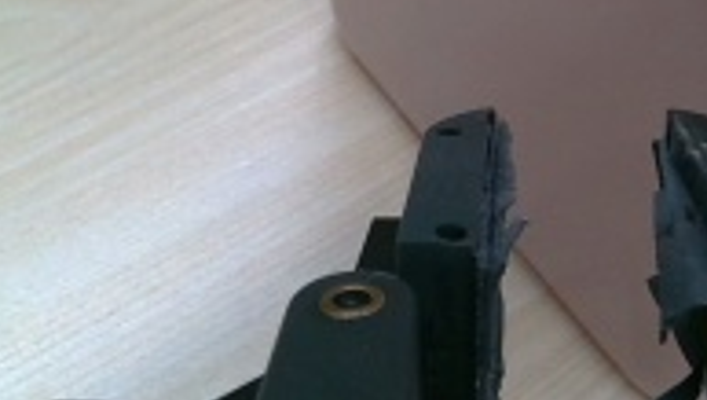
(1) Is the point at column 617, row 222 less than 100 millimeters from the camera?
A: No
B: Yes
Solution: A
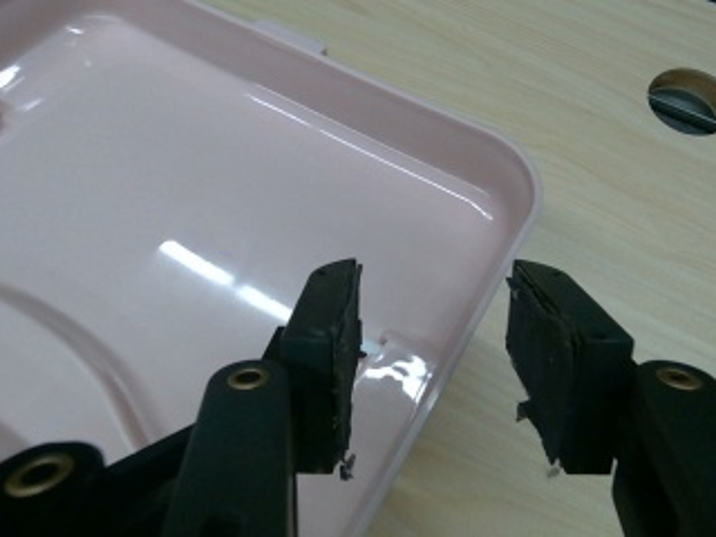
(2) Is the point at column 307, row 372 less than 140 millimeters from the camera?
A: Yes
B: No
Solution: A
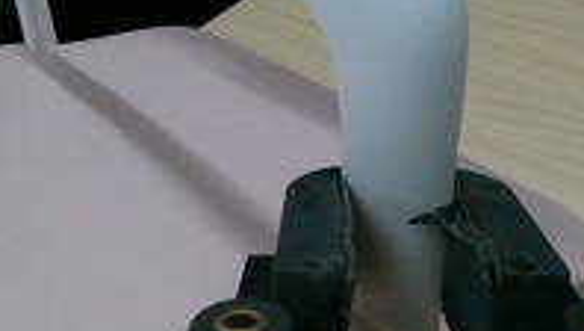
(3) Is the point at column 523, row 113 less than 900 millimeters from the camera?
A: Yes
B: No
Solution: A
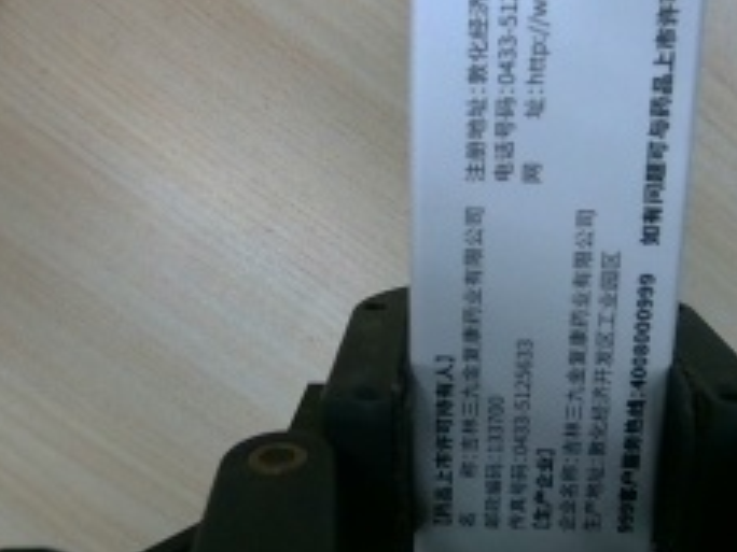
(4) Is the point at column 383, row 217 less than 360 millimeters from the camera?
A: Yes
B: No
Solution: A
